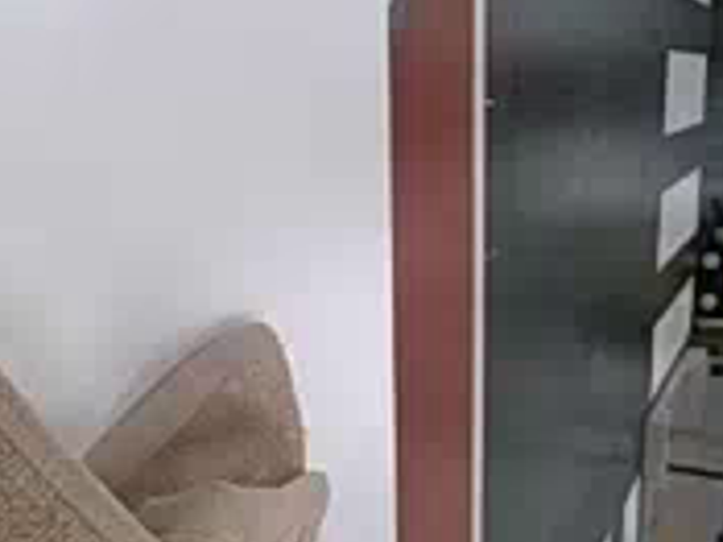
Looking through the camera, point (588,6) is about 424 cm away.
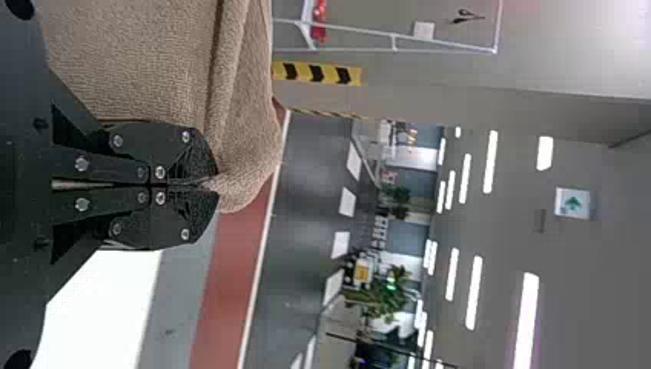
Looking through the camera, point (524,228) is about 405 cm away.
